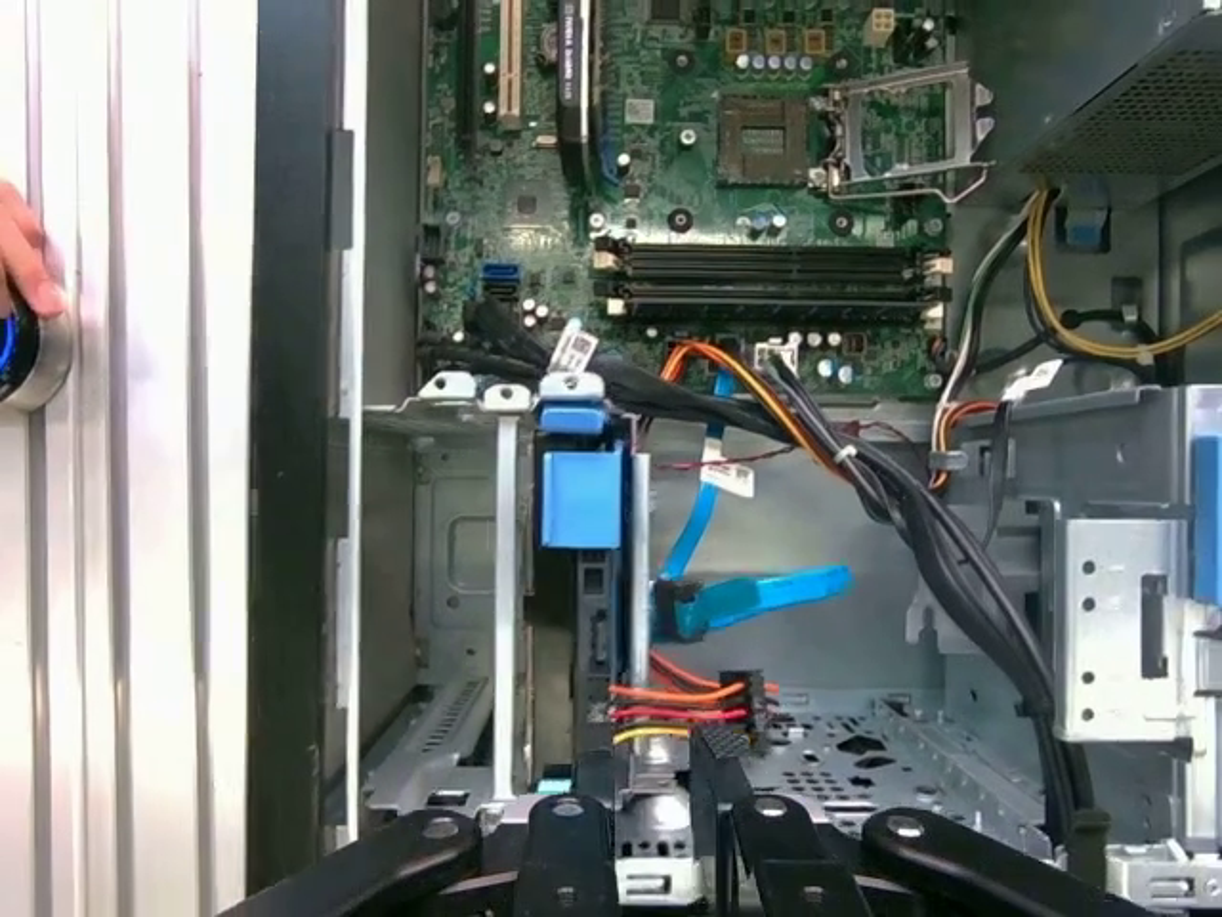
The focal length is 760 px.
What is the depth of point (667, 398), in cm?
28.6
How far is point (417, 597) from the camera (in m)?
0.361
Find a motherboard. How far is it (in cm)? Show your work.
Location: (652, 170)
Edges: (425, 185), (946, 200)
Size in the image = √((946 - 425)² + (200 - 185)²) = 521 px
Actual size ≈ 24.1 cm
Distance from the camera = focal length × actual size / size in the image = 760 × 24.1 / 521 = 35.2 cm
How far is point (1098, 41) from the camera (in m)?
0.254
